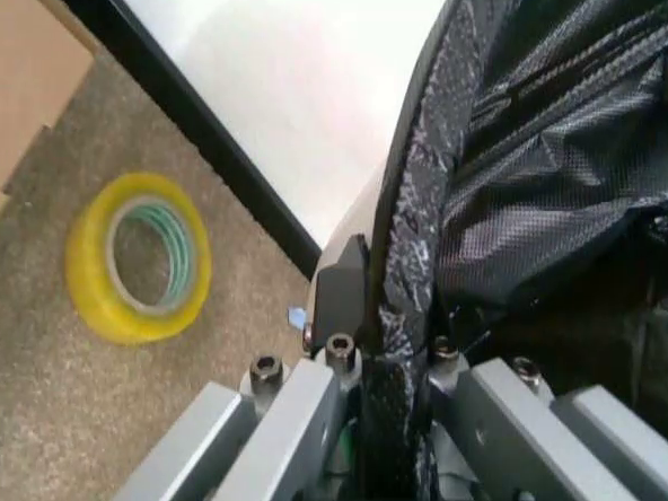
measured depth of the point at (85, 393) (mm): 319
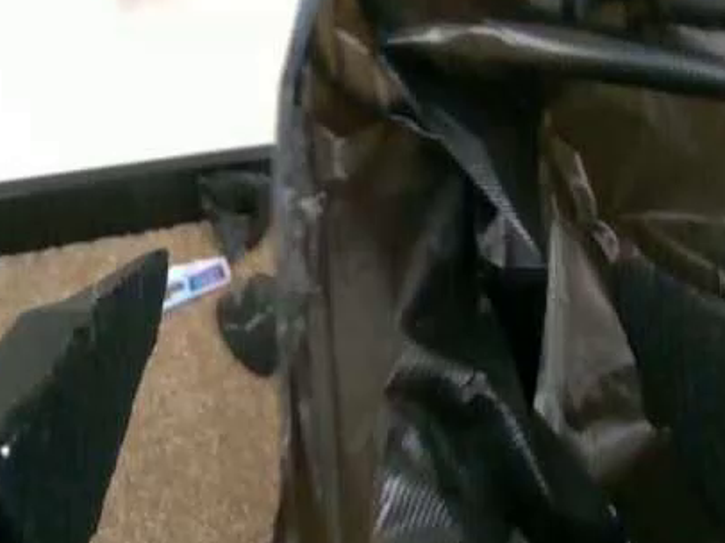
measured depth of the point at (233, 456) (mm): 397
